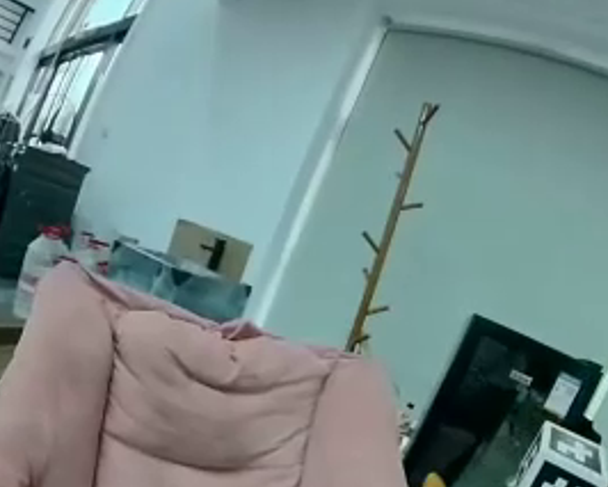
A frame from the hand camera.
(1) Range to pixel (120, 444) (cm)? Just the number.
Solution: 40.1
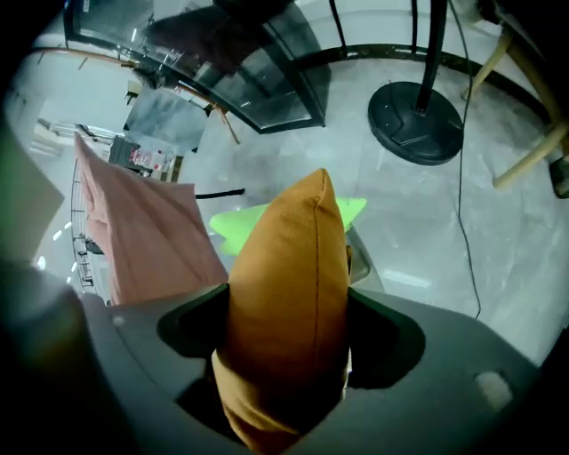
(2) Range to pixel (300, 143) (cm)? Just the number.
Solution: 58.4
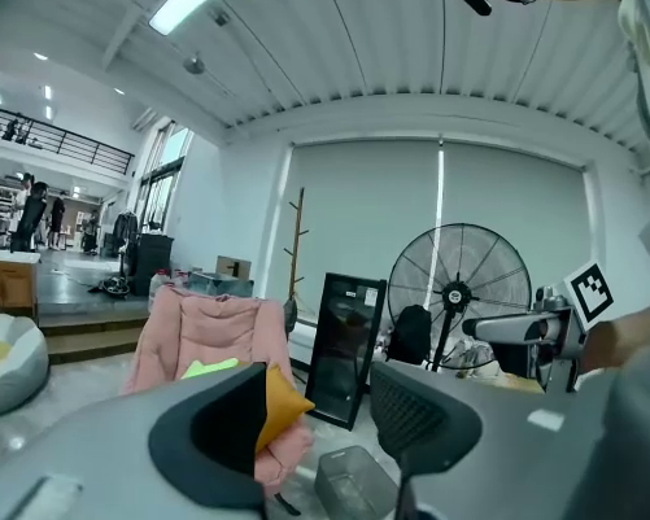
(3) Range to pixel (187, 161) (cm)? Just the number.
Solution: 293.2
